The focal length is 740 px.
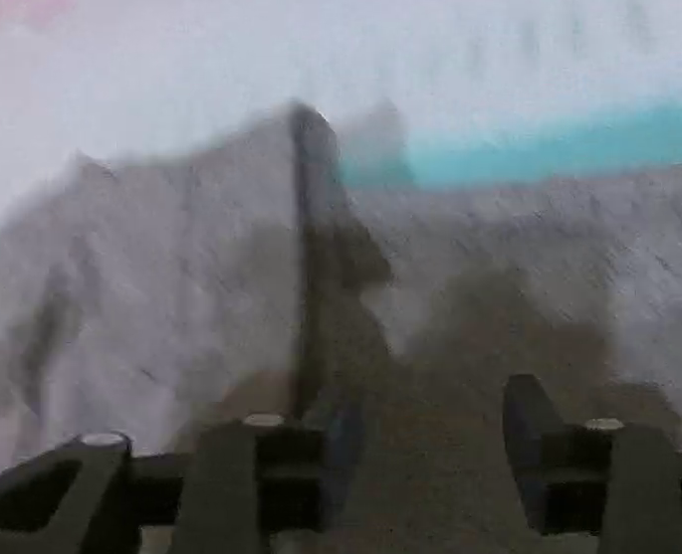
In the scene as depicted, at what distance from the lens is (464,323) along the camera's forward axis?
250 mm

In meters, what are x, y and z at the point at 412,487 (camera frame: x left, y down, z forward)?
(-0.022, 0.068, 0.228)

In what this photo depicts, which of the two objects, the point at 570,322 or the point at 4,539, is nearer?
the point at 4,539

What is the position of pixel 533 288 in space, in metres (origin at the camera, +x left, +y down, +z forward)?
(-0.064, 0.004, 0.242)

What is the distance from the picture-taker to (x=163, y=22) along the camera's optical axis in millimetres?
408

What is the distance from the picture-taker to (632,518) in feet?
0.236

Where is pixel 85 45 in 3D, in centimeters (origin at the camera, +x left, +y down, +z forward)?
(17.3, -15.0, 45.2)

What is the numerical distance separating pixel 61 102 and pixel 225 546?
0.433 metres

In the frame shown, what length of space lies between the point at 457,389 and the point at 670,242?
86 millimetres

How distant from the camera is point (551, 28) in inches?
10.46

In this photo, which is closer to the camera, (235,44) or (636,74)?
(636,74)

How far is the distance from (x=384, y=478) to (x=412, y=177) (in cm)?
11.5

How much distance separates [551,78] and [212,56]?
18.8cm

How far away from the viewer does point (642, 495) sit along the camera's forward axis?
0.077m

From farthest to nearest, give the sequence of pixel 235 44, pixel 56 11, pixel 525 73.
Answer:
pixel 56 11, pixel 235 44, pixel 525 73

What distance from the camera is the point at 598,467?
0.096 m

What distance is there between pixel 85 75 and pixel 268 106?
0.174m

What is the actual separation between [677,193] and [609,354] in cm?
5.8

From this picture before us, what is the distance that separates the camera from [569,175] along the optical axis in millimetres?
246

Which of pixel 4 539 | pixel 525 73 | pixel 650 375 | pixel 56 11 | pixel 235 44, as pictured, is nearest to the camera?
pixel 4 539

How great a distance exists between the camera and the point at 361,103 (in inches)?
11.92

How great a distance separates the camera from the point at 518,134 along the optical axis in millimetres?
262

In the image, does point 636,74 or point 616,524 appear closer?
point 616,524
